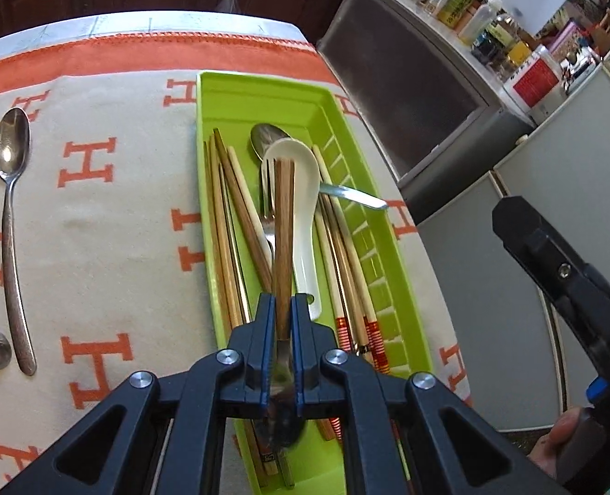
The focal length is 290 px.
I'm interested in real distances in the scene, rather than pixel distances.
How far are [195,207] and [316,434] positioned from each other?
17.1cm

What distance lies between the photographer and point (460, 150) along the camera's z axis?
1.590 ft

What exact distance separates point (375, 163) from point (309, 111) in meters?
0.088

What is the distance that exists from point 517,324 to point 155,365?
565 millimetres

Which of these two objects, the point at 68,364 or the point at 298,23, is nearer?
the point at 68,364

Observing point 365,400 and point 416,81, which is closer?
point 365,400

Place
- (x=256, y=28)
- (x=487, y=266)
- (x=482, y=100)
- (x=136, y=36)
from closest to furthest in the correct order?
1. (x=136, y=36)
2. (x=256, y=28)
3. (x=482, y=100)
4. (x=487, y=266)

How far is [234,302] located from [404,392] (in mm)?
114

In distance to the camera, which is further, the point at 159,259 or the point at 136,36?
the point at 136,36

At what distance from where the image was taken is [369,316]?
189mm

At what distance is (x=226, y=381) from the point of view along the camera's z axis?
0.072 m

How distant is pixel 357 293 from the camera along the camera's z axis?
0.646ft

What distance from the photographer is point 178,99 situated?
0.212 metres

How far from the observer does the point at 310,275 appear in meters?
0.184

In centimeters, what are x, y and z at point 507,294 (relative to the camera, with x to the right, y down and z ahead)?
(38.5, 9.7, 43.4)

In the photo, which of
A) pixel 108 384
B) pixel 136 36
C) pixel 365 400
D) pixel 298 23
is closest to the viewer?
pixel 365 400

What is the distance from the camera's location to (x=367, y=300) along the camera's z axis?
19.2 cm

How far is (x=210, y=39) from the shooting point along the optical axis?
26.8 cm

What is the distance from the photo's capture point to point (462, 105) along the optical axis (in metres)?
0.446

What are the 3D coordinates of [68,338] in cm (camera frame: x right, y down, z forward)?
(-13.5, 5.7, 11.6)

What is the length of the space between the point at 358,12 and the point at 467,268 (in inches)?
28.90

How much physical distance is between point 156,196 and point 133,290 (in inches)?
2.67

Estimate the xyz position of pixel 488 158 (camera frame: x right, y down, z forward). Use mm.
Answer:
(393, -177, 491)
